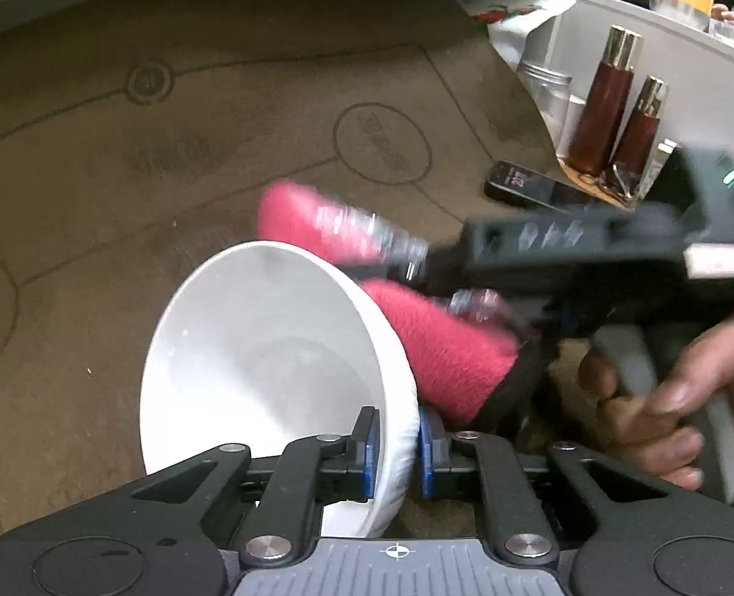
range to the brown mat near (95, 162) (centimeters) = 27.4
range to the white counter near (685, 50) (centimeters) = 36.2
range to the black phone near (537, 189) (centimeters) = 40.4
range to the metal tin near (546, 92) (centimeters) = 43.6
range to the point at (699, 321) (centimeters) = 15.1
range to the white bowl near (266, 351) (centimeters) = 17.7
